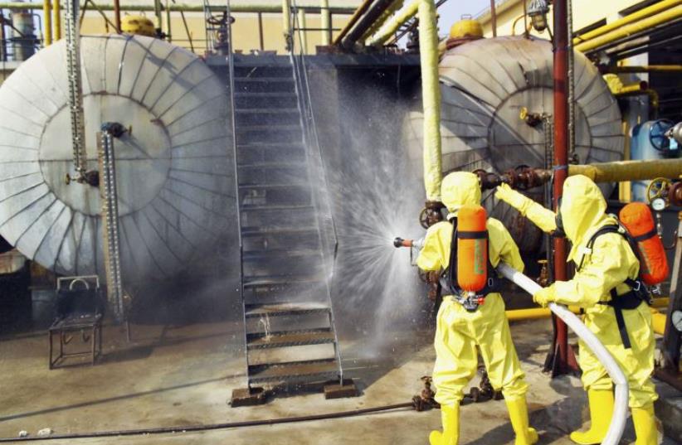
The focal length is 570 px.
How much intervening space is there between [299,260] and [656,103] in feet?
26.3

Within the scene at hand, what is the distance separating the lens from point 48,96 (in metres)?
7.57

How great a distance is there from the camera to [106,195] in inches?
291

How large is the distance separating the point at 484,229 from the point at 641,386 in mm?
1559

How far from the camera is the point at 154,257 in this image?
7930 millimetres

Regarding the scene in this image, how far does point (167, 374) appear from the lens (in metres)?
6.36

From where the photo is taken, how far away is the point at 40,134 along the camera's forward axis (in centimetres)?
754

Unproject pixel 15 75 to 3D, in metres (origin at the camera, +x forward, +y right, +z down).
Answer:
(7.84, -4.47, -2.02)

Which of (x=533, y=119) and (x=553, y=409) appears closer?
(x=553, y=409)

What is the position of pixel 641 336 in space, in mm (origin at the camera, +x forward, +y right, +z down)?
(4051, 2135, 807)

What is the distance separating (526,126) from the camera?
834cm

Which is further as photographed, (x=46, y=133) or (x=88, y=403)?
(x=46, y=133)

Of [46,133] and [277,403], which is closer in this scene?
[277,403]

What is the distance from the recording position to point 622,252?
3938 mm

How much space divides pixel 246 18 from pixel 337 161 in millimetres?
15535

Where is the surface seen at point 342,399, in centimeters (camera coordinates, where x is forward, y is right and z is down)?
(549, 1, 170)

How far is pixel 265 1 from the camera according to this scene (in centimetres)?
1523

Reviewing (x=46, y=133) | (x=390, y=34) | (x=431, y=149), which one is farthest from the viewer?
(x=390, y=34)

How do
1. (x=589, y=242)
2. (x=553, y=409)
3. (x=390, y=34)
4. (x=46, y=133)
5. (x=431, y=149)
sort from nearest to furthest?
(x=589, y=242)
(x=553, y=409)
(x=431, y=149)
(x=46, y=133)
(x=390, y=34)

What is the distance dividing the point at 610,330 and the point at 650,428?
0.77 metres

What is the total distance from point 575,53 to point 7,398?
9.03 metres

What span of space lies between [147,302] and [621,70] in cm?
922

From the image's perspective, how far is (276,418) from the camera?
509 cm
